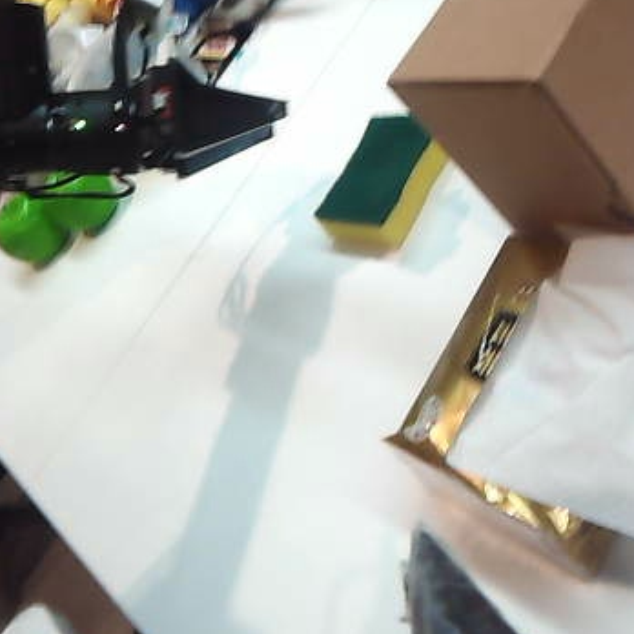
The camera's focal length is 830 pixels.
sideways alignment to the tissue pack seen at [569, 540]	14.5 cm to the right.
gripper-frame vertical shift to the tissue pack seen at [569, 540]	20.9 cm down.
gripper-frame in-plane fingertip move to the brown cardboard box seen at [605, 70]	15.7 cm to the right / 4.4 cm down.
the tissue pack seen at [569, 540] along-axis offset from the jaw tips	16.3 cm.
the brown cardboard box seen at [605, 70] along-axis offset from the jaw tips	26.1 cm.
